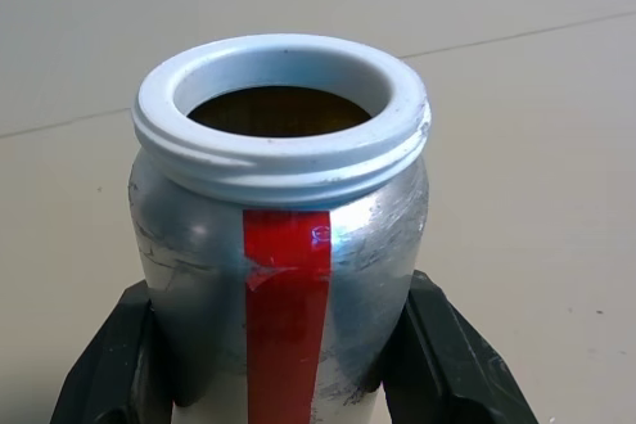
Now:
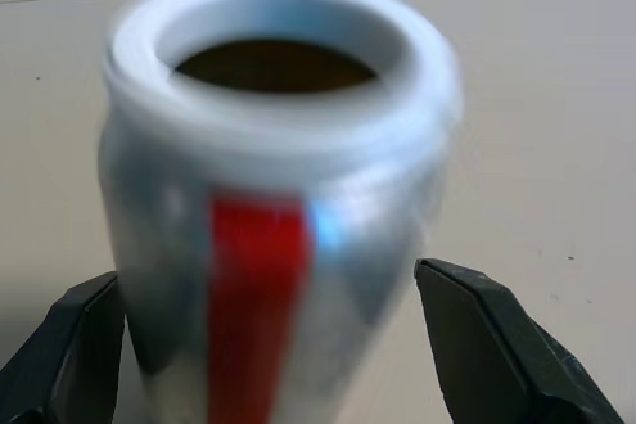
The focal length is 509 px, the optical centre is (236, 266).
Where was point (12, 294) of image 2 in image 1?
hidden
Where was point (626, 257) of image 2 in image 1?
out of view
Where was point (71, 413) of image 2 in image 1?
on the gripper
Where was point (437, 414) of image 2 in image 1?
out of view
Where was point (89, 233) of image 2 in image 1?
hidden
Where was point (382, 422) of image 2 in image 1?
out of view
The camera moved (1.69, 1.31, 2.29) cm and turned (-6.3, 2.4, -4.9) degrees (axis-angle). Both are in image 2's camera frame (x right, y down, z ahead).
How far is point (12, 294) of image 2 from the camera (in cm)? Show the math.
Match in image 1: hidden, so can't triangulate
Depth by eye ≈ 17.5 cm
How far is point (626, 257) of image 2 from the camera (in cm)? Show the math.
Match in image 1: out of view, so can't triangulate
Depth by eye ≈ 19.9 cm
